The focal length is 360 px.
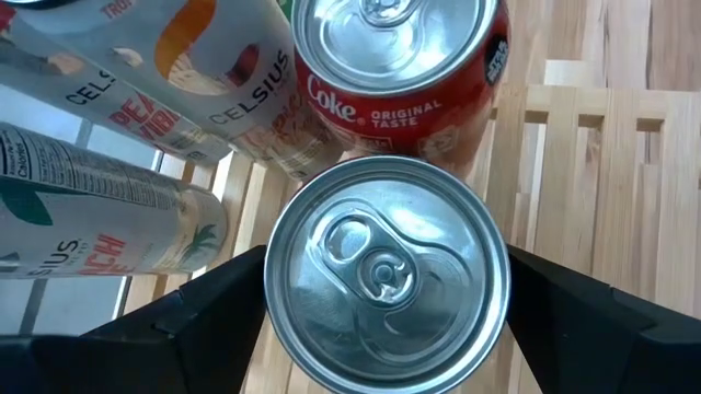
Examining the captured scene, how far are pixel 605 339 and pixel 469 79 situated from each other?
6.2cm

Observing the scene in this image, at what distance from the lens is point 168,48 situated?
9.1 centimetres

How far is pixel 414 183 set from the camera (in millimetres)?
87

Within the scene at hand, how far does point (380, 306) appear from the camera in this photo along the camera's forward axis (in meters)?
0.081

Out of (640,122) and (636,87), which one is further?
(636,87)

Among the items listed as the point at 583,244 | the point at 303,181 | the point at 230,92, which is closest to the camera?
the point at 230,92

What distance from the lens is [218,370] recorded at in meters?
0.073

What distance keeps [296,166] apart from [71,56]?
0.101m

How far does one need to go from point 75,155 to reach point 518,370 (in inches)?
8.64

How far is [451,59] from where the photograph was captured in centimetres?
8.2

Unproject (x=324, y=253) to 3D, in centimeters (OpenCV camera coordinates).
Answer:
(-0.7, 1.3, 8.5)

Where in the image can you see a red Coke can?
(408, 67)

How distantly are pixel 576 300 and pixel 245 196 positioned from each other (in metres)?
0.195

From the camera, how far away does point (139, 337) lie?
5.6 cm

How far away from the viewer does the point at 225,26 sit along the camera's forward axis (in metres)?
0.096

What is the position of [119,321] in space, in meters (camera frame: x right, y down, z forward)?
(-0.041, 0.021, 0.062)

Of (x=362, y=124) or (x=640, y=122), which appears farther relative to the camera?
(x=640, y=122)

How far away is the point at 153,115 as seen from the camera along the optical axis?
0.171 metres

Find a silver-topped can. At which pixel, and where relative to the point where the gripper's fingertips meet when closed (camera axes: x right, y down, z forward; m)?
(386, 273), offset (-0.002, -0.002, -0.027)
